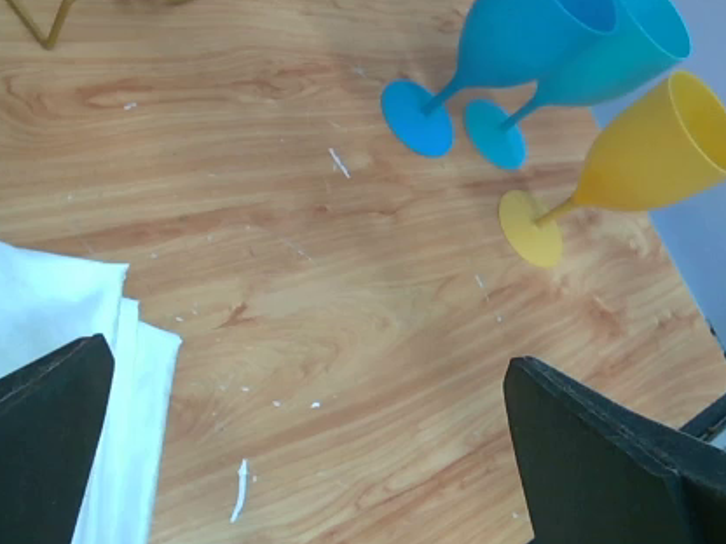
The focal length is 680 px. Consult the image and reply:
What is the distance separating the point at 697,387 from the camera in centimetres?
65.8

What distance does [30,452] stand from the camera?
0.342 feet

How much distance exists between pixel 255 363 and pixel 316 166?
162 mm

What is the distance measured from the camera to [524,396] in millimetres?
139

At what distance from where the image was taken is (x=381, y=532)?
399 millimetres

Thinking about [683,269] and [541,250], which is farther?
[683,269]

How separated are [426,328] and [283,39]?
0.247 metres

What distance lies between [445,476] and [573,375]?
0.560 ft

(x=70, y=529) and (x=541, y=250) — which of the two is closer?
(x=70, y=529)

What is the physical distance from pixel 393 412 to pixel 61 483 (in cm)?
33.3

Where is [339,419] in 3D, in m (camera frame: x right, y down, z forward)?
(-0.015, 0.090, 0.414)

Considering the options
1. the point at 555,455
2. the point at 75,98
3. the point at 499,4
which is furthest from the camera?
the point at 499,4

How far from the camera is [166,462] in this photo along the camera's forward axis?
0.342 m

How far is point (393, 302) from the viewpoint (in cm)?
47.8

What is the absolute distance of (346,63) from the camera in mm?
557

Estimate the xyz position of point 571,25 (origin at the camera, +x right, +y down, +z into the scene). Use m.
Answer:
(0.131, -0.156, 0.441)

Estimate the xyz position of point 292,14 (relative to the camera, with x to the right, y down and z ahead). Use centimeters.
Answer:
(-5.7, -20.5, 54.2)

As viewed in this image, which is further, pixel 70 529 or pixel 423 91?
pixel 423 91

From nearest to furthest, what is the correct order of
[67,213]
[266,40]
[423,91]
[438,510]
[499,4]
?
[67,213], [438,510], [499,4], [266,40], [423,91]

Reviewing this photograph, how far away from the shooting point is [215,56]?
476mm

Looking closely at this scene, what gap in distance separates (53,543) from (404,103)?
1.652 feet

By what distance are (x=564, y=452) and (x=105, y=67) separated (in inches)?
15.50

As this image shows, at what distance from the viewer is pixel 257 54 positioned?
1.643 feet
